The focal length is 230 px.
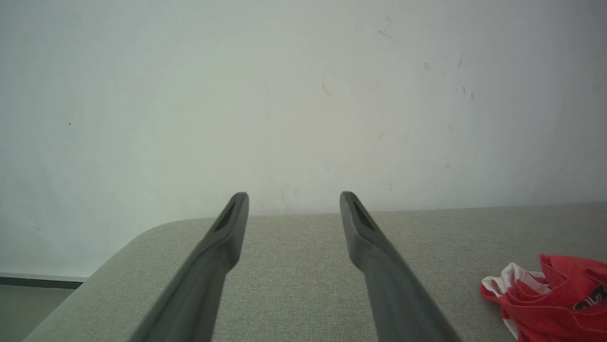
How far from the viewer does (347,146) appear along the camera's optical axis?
0.529 m

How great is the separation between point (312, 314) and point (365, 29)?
1.534 feet

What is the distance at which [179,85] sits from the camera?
495mm

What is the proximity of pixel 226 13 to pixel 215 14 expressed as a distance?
23 mm

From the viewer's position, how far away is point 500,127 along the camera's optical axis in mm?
489

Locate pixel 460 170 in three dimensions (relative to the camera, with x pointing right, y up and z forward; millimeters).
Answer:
(368, -16, 535)

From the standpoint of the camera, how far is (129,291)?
0.320 m

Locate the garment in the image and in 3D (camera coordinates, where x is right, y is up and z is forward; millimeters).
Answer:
[555, 297], at (198, -105, 168)

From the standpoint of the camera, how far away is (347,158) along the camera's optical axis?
0.543m

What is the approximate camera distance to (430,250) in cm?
31.3

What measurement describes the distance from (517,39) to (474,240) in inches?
15.66

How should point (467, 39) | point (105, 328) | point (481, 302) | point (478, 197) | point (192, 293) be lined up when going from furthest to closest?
point (478, 197), point (467, 39), point (105, 328), point (481, 302), point (192, 293)

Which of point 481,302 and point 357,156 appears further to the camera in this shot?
point 357,156

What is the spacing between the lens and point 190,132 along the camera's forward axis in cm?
53.6

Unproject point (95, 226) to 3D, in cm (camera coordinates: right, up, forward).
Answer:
(-61.0, -18.7, 66.6)

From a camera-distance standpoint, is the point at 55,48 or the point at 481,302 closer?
the point at 481,302

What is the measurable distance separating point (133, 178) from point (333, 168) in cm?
51.0

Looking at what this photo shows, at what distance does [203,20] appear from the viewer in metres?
0.445
